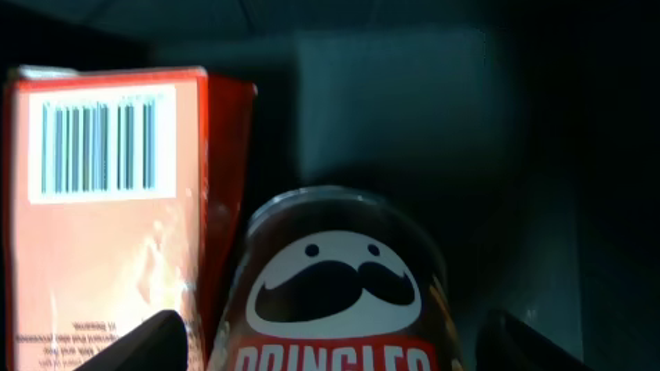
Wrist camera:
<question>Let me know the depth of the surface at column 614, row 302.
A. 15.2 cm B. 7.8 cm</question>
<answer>A</answer>
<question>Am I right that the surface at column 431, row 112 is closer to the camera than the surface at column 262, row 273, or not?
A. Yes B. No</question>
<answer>B</answer>
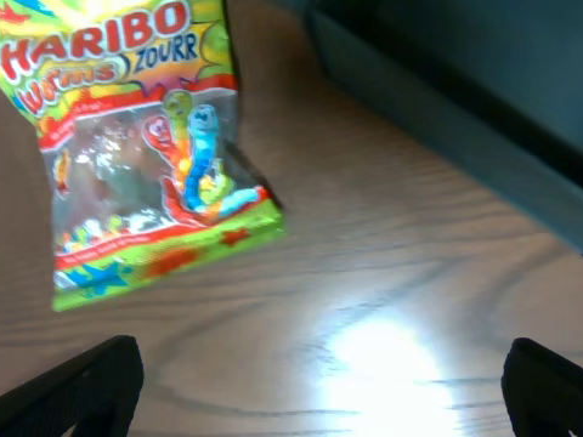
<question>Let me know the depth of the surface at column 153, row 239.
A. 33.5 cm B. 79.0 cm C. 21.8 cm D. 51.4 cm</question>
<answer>C</answer>
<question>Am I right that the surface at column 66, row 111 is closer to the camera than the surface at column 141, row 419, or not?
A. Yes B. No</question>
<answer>A</answer>
